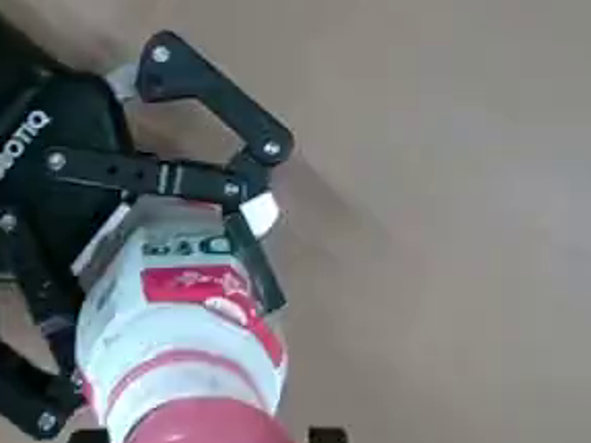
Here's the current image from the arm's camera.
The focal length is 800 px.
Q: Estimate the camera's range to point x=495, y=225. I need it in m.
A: The distance between the lens and point x=495, y=225 is 0.379 m.
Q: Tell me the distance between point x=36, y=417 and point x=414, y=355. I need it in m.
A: From point x=36, y=417 to point x=414, y=355 it is 0.185 m.
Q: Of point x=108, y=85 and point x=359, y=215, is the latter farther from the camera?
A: Yes
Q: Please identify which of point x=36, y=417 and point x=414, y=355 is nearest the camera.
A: Looking at point x=36, y=417 and point x=414, y=355, the camera sits closer to point x=36, y=417.
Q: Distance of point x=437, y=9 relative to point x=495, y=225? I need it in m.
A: The real-world distance between point x=495, y=225 and point x=437, y=9 is approximately 0.104 m.
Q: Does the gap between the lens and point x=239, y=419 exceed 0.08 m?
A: Yes
